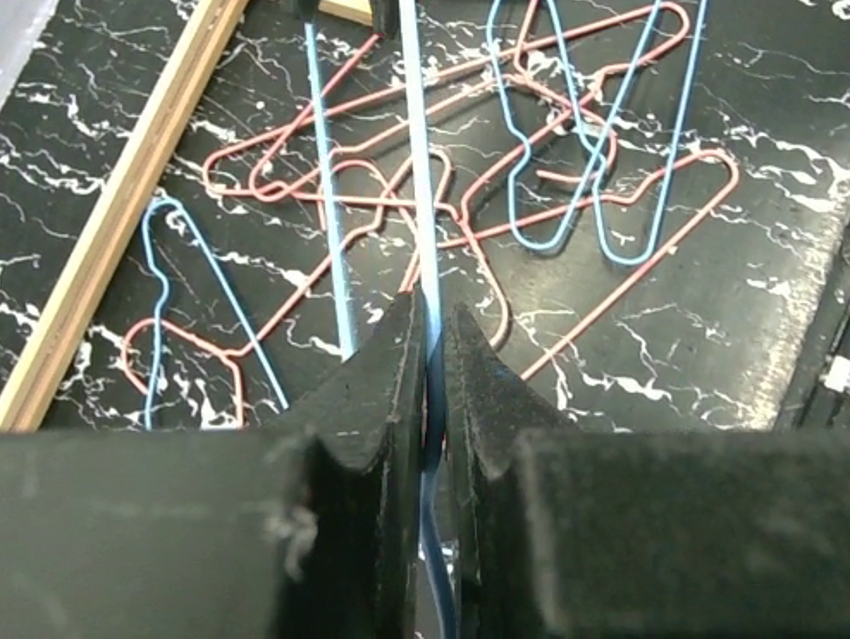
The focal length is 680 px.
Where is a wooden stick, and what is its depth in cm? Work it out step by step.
Position in the image: (30, 390)
Edges: (102, 194), (141, 214)
Size in the image = sqrt((141 - 102)^2 + (214 - 194)^2) = 44 px
Physical size: about 3.4 cm
Distance = focal length * physical size / size in the image = 680 * 3.4 / 44 = 52.5 cm
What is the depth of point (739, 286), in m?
0.45
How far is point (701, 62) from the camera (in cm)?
48.9
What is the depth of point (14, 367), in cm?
51.2
